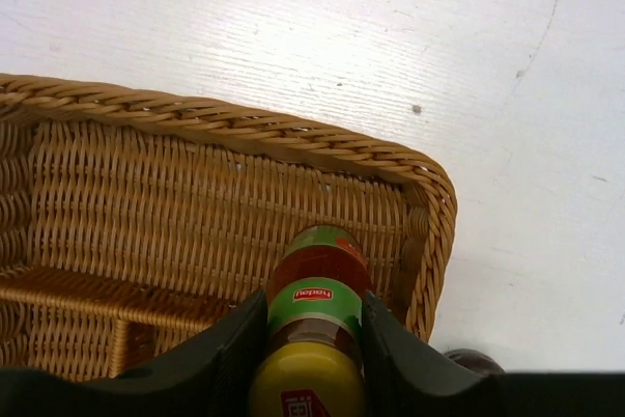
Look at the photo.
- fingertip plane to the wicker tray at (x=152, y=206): 0.121 meters
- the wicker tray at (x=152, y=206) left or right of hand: Left
